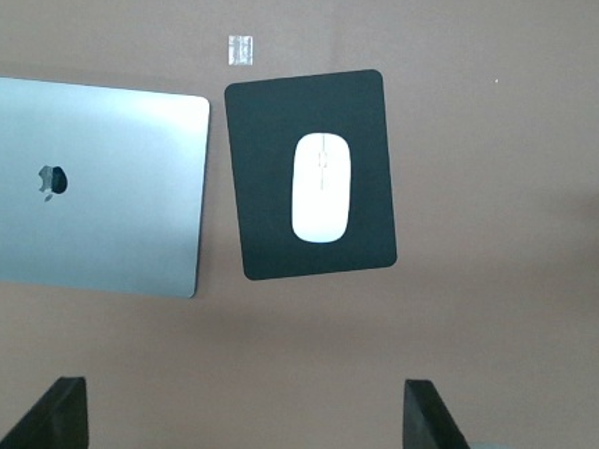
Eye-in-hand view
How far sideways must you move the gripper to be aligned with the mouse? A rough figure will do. From here, 5cm right.
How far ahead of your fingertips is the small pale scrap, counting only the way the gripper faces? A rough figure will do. Roughly 40cm ahead of the tips.
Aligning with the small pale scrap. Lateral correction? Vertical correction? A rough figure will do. Move the gripper 3cm left and 17cm up.
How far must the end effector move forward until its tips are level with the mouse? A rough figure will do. 40cm or so.
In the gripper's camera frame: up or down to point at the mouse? It's up.
